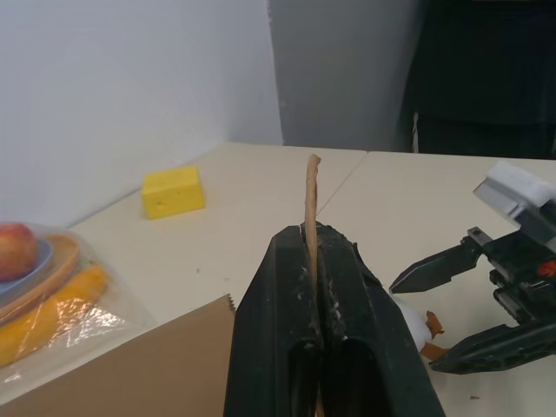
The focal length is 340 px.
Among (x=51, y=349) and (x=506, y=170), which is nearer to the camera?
(x=506, y=170)

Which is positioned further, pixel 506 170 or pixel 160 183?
pixel 160 183

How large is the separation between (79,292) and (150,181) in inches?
11.05

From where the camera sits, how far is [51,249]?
1.436 feet

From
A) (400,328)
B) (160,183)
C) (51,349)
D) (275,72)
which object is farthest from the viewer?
(275,72)

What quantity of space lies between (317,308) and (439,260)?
221 mm

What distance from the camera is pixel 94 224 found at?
0.608 metres

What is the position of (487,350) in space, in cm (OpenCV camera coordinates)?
(11.5, 7.6, 18.7)

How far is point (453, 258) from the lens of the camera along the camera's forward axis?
0.250m

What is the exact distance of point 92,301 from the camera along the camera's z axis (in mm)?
385

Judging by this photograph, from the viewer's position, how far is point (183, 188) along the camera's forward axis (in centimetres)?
57.8

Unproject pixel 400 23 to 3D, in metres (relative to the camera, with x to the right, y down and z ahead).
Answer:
(0.323, -0.492, 0.896)

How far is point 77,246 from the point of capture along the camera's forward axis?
1.488ft

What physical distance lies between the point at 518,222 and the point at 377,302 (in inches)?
6.75

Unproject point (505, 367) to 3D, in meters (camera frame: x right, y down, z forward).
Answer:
(0.128, 0.087, 0.192)

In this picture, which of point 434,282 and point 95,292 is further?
point 95,292

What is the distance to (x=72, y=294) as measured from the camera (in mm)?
372

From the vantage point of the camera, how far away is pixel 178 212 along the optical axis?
1.949 ft

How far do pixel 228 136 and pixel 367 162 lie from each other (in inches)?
16.52

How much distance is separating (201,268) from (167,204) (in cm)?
18.5

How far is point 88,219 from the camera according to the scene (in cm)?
63.6

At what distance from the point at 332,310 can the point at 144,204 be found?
571mm

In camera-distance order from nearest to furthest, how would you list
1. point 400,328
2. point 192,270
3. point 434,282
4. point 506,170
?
point 400,328, point 506,170, point 434,282, point 192,270
